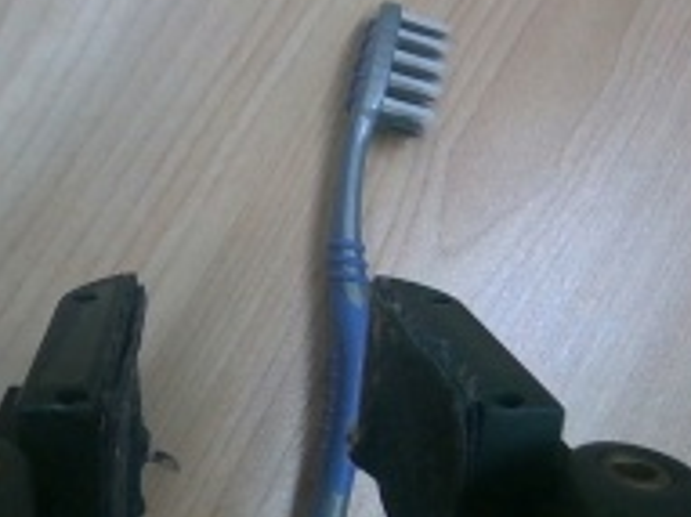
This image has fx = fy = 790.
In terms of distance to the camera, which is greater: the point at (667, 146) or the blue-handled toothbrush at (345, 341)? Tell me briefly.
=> The point at (667, 146) is further.
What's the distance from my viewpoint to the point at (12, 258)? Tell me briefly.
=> 0.154m.
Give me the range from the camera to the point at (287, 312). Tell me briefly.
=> 0.166m or so.
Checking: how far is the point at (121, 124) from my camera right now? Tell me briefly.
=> 0.168m from the camera.
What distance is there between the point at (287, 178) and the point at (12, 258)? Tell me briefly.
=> roughly 0.061m
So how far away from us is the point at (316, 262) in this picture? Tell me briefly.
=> Somewhere near 0.170m.
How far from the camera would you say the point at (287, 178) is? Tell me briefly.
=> Estimated at 0.174m.
